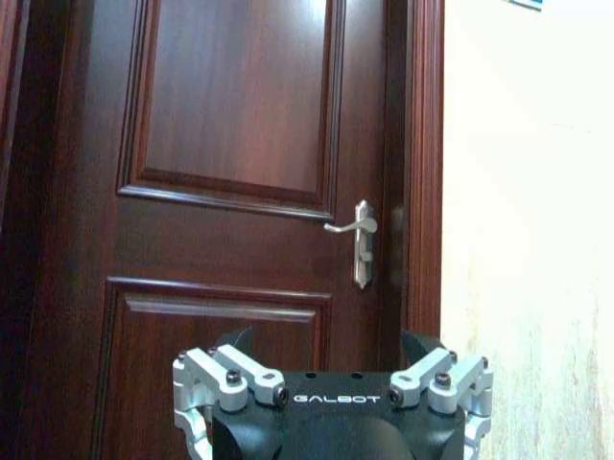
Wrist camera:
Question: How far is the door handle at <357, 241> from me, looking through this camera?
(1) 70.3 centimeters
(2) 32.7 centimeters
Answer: 1

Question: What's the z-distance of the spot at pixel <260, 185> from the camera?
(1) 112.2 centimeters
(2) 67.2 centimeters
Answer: 2

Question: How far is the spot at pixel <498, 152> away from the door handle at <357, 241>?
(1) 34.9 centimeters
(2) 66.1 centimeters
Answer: 1

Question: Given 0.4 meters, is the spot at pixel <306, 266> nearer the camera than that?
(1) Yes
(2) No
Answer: 2

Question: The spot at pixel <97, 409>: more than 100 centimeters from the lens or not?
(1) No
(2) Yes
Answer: 1

